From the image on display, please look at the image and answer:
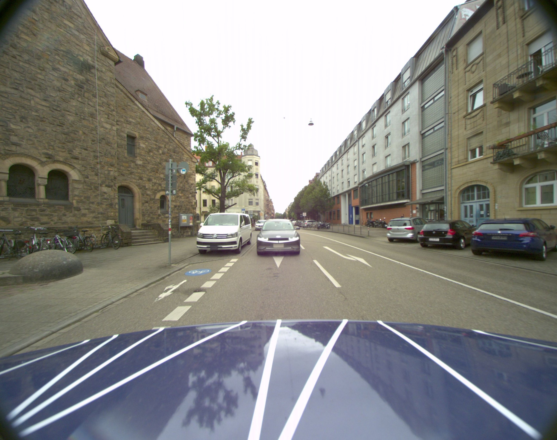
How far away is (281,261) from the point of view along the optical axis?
7.79 m

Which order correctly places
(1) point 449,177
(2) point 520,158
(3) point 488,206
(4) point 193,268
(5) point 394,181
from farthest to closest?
(5) point 394,181 > (1) point 449,177 > (3) point 488,206 > (2) point 520,158 > (4) point 193,268

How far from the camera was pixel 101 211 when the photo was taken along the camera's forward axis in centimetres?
1047

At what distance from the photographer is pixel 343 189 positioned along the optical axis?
145ft

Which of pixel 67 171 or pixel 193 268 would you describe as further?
pixel 67 171

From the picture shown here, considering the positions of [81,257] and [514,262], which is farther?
[81,257]

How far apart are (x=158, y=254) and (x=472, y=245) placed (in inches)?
534

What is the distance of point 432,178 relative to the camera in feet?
61.6

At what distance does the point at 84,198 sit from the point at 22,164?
2.25 metres

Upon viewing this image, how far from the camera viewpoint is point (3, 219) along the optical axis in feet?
25.1

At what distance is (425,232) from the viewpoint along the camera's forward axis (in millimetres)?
10087

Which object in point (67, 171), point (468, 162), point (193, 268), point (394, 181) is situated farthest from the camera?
point (394, 181)

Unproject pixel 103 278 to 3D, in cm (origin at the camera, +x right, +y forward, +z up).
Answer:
(-512, 568, -163)

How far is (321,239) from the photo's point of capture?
16.5m

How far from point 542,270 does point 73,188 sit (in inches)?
740

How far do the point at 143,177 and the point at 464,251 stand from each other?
19070 mm

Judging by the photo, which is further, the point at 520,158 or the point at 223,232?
the point at 520,158

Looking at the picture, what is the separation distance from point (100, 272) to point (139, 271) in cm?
115

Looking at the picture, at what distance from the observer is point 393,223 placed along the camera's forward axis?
13523mm

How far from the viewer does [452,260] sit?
8.03 meters

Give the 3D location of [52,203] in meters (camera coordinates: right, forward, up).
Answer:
(-10.56, 9.11, 0.87)

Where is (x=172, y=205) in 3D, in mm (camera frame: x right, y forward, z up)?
(-8431, 15387, 1331)

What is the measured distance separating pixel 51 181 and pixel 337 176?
4692cm
